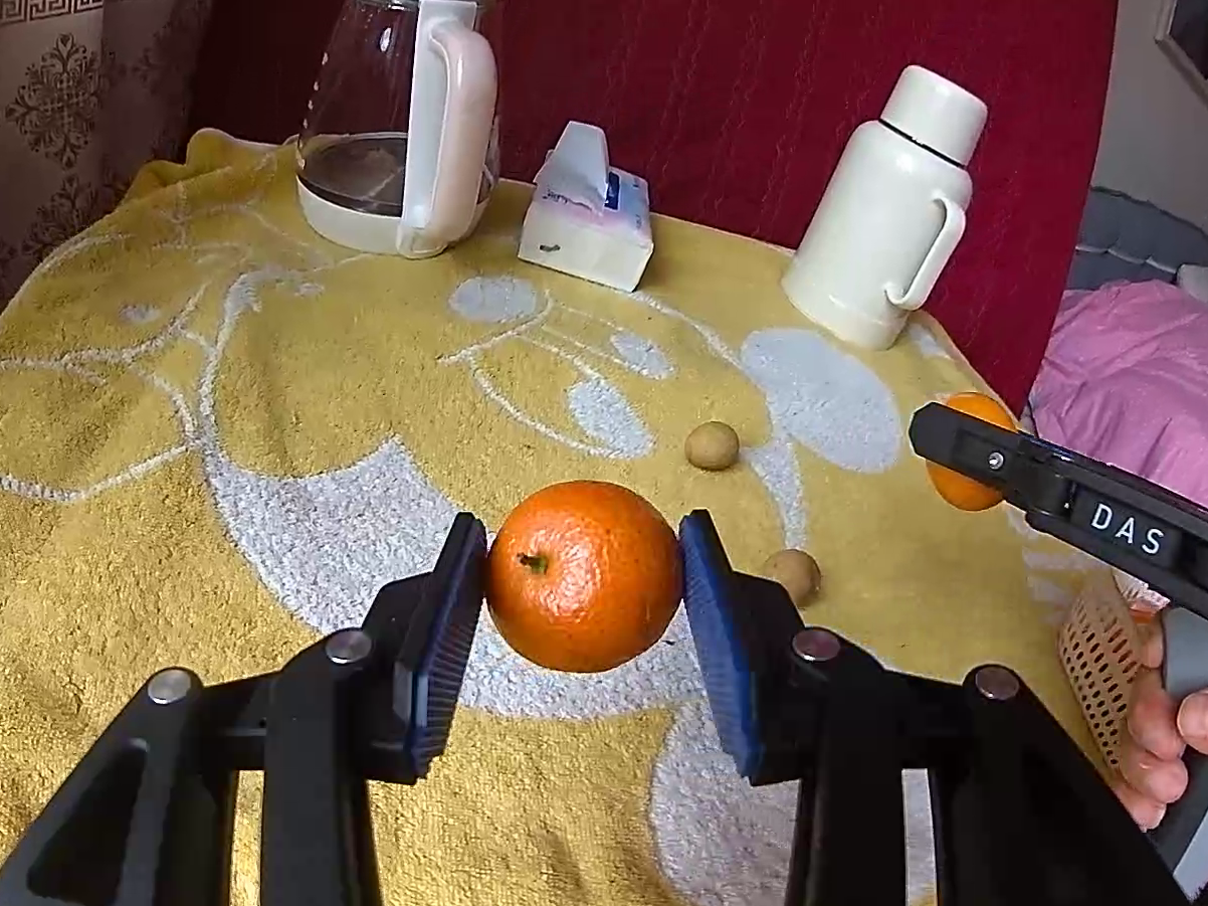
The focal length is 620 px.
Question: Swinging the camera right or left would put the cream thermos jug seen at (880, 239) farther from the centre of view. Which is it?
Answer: left

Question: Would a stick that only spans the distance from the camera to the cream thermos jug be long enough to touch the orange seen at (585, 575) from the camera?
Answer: yes

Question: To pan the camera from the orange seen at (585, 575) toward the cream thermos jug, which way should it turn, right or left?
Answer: right

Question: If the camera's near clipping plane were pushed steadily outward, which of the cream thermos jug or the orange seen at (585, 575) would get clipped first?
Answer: the orange

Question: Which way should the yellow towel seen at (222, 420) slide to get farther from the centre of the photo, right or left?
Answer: left

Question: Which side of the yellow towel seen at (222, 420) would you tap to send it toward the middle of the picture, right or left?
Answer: left

